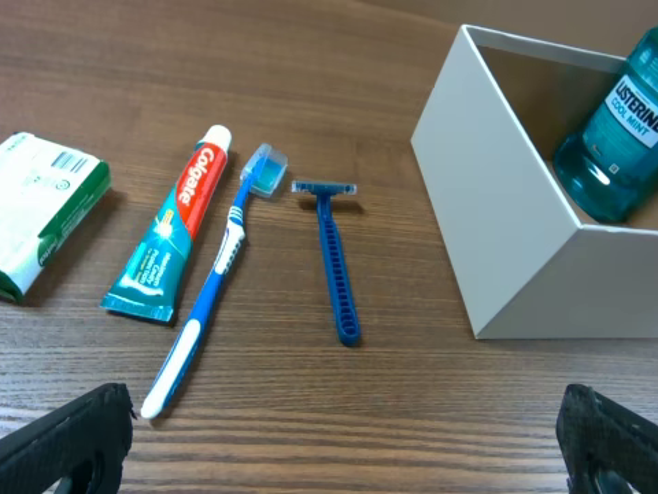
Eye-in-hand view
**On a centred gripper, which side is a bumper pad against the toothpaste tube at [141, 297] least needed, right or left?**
Right.

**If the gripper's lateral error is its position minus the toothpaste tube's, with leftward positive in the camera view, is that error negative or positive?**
Negative.

